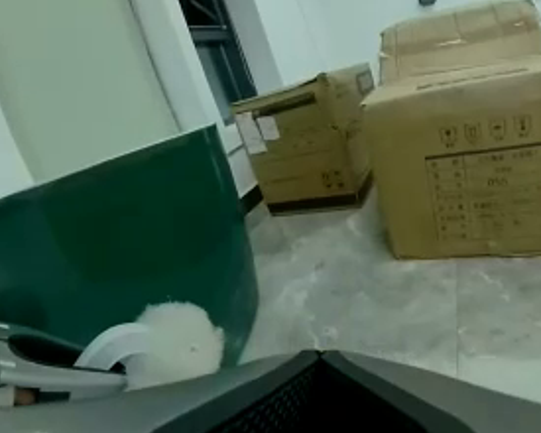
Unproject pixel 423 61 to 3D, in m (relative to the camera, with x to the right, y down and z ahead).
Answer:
(0.450, -0.474, 0.756)

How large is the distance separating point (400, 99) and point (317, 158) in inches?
22.35

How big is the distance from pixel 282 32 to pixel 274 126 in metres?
1.28

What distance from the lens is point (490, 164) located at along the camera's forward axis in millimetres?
509

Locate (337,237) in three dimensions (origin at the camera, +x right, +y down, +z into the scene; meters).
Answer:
(0.231, 0.073, 1.016)

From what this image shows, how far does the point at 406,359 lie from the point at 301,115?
0.85 meters

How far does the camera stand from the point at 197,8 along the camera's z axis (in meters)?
1.78

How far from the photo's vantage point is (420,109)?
1.775 ft

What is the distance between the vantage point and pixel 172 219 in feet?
1.69

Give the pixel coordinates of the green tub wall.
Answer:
(95, 245)

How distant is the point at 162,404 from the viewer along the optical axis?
75mm

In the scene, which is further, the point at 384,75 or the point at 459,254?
the point at 384,75

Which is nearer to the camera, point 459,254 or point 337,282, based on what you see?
point 459,254

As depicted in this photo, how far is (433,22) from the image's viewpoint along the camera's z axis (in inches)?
30.03

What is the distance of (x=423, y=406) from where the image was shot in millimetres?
64

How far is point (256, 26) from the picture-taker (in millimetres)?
1787

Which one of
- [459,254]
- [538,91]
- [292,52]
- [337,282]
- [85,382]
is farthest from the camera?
[292,52]

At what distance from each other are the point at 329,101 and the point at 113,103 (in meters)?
0.89
